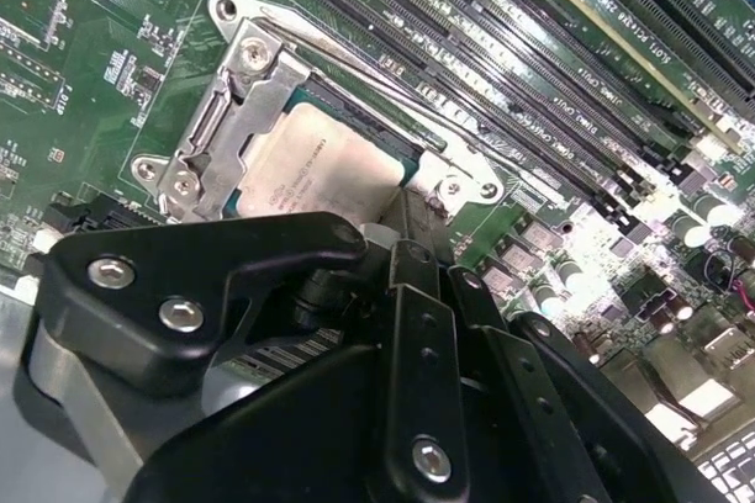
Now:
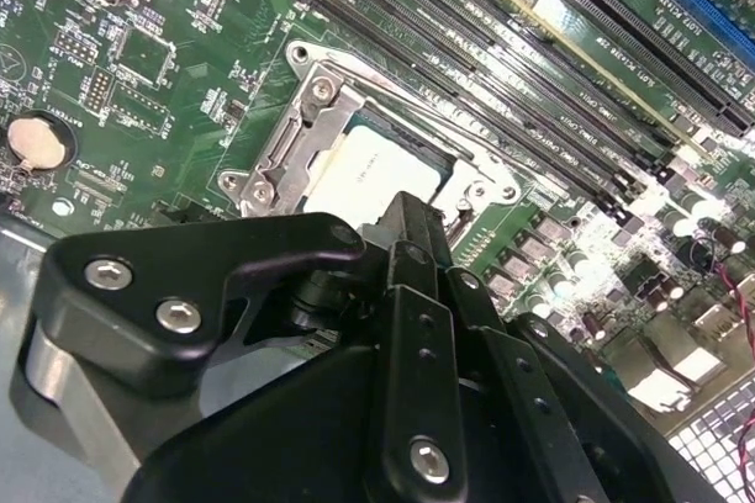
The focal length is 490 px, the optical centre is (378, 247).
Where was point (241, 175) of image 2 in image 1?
[159, 162]
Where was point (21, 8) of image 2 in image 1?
out of view
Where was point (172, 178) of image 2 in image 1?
[74, 164]
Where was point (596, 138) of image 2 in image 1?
[596, 126]
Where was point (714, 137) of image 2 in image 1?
[738, 128]
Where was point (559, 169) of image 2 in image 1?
[550, 163]
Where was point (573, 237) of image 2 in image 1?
[564, 245]
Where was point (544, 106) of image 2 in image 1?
[534, 84]
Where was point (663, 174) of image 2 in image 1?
[676, 171]
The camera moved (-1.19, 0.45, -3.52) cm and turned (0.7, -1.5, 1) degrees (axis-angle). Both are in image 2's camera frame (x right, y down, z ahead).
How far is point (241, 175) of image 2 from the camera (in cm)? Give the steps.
Match in image 1: (159, 162)
Lens distortion: small
With the camera's turn undone = (159, 162) rotated by (-0.7, 1.5, -1) degrees = (173, 173)
Shift in x = 173 - 241 = -68 px
Pixels from centre = 173 - 378 = -205 px
Depth = (focal length * move right - pixels from centre * move ahead) / shift = (490 * (-1.19) - (-205) * (-3.52)) / (-68) = (-583.1 - 721.6) / (-68) = -1304.7 / (-68) = 19.2 cm
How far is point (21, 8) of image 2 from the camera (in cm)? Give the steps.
Match in image 1: out of view, so can't triangulate
Depth by eye: about 16.3 cm
